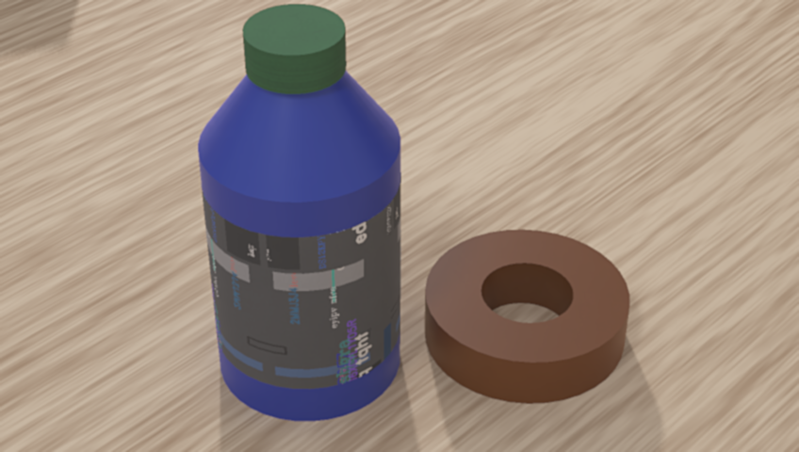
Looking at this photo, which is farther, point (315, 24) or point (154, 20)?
point (154, 20)

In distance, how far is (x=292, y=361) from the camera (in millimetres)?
447

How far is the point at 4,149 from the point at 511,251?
0.226 metres

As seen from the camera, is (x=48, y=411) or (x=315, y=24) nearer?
(x=315, y=24)

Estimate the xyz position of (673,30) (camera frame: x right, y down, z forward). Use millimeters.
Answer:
(130, -93, 668)

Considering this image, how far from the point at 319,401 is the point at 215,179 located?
87 millimetres

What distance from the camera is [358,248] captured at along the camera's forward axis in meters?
0.426

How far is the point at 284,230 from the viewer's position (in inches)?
16.33

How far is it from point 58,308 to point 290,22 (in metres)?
0.160

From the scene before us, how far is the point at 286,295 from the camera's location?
0.430 metres

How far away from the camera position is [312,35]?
0.406 meters

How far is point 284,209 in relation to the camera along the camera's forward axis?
0.410 m

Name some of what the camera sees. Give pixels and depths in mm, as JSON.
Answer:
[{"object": "bottle", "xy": [302, 224], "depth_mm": 413}]

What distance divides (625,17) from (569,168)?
131mm

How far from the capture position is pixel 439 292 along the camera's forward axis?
48.7cm

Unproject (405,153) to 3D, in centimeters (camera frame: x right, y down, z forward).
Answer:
(0.3, -3.0, 58.6)

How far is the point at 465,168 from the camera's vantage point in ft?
1.897

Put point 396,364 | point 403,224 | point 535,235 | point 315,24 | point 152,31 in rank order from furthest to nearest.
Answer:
point 152,31
point 403,224
point 535,235
point 396,364
point 315,24
